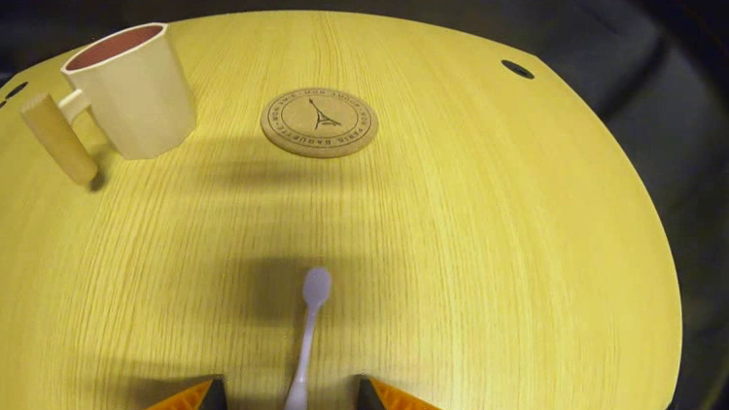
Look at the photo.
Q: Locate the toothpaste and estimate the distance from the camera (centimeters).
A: not in the image
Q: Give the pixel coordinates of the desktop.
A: <492, 264>
